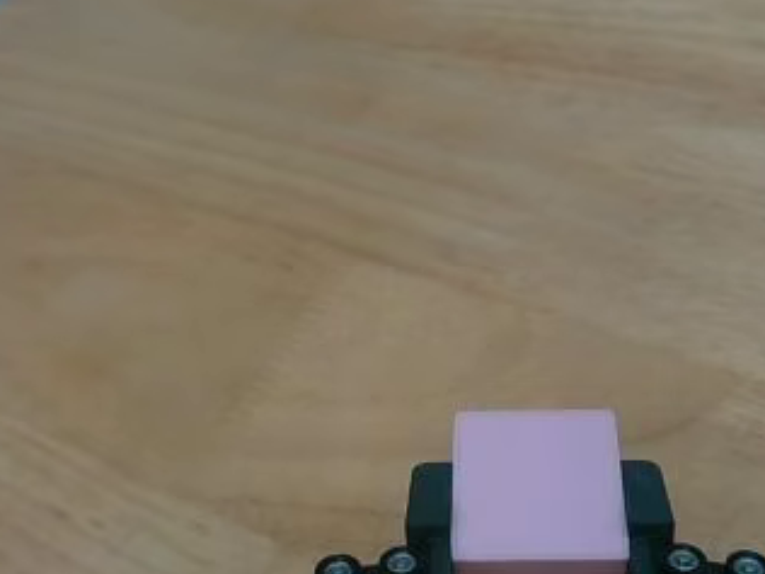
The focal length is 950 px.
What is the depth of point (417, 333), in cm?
23.6
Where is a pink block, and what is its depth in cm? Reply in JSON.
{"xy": [538, 519], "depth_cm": 16.3}
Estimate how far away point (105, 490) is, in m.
0.223
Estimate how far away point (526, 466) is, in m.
0.172
